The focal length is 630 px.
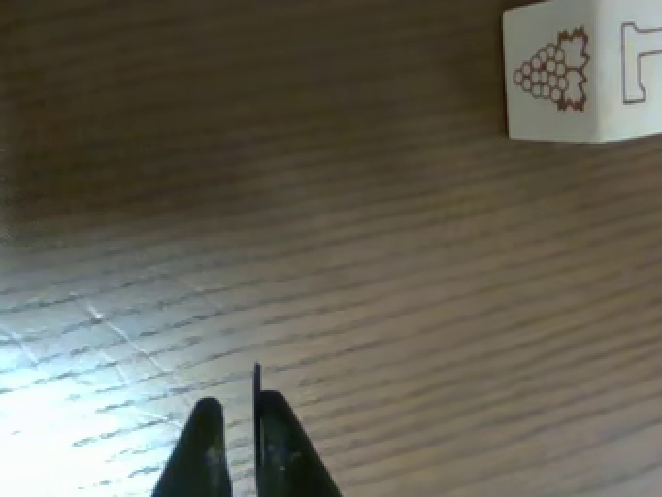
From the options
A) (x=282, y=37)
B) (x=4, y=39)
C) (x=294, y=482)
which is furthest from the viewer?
(x=282, y=37)

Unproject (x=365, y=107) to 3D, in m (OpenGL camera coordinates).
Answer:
(0.007, 0.032, -0.145)

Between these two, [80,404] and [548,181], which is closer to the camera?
[80,404]

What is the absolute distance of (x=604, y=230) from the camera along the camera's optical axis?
179mm

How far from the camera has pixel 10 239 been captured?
0.119 metres

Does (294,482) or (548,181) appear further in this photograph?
(548,181)

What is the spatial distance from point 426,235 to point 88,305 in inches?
3.18

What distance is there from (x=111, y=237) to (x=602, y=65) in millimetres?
104

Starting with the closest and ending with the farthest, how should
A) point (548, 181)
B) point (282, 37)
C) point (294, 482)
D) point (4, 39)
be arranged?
point (294, 482), point (4, 39), point (282, 37), point (548, 181)

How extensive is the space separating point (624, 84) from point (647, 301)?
0.258 ft

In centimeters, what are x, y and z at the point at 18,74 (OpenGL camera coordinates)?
(-6.1, 3.4, -11.4)

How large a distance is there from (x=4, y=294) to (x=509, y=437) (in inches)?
5.26

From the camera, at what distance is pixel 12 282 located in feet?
0.395

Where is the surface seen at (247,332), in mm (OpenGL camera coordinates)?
(-19, -19, -143)

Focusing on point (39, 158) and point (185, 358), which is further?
point (185, 358)

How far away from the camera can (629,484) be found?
0.200m

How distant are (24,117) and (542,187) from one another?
125 mm

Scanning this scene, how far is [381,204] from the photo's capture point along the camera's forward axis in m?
0.151

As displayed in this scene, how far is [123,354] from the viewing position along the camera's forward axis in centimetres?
13.3

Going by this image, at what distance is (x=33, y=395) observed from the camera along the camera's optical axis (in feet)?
0.415

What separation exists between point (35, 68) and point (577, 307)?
0.147 metres

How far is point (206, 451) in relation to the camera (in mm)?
74

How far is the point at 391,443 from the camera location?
164 millimetres
